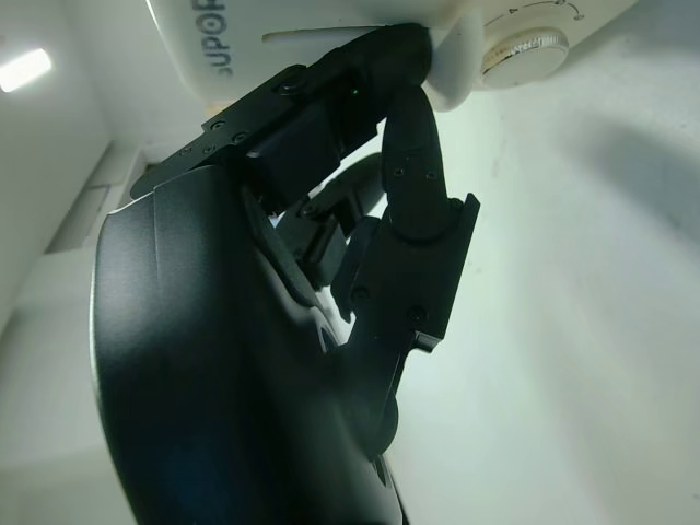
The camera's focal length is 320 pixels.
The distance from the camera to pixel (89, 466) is 149cm.
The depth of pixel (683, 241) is 7cm.
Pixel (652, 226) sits 8cm from the camera.
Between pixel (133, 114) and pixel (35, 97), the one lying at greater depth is pixel (133, 114).
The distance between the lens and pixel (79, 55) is 226cm.
